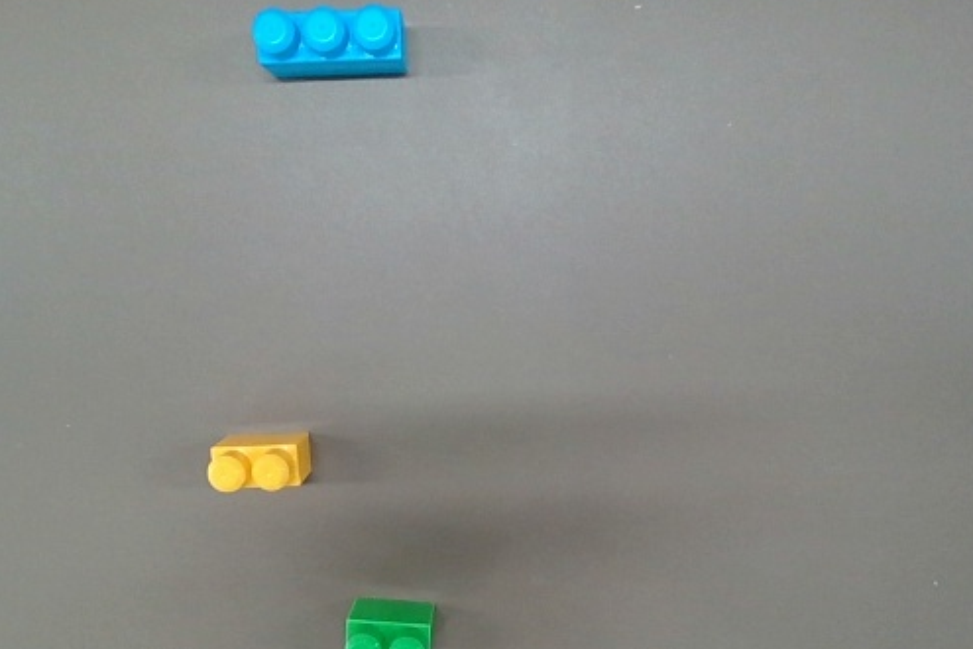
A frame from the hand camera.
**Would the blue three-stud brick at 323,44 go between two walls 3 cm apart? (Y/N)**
N

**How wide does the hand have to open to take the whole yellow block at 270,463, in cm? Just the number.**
3.8

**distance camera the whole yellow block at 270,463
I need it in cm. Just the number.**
52.6

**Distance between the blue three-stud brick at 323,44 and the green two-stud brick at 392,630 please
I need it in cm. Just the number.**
40.8

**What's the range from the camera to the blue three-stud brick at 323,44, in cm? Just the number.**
48.5

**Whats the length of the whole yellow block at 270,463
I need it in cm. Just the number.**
6.8

